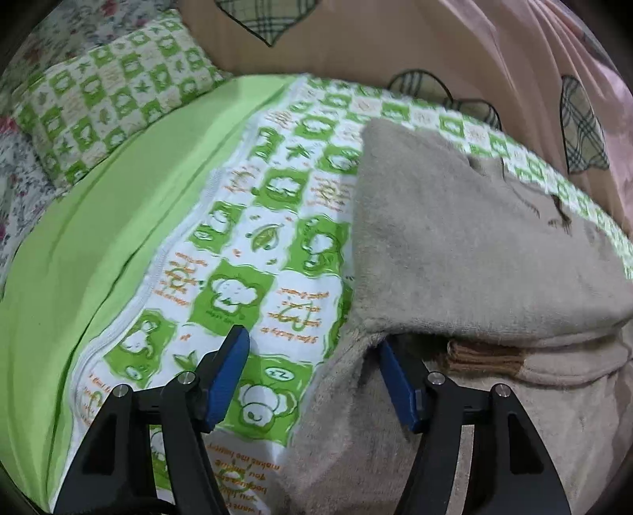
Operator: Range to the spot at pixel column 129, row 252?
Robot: about 148 mm
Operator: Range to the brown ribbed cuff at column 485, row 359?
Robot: about 102 mm
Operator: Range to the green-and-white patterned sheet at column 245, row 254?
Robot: about 154 mm
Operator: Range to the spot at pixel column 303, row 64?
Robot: about 338 mm
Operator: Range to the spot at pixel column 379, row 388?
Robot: about 103 mm
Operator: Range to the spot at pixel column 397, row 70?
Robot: about 292 mm
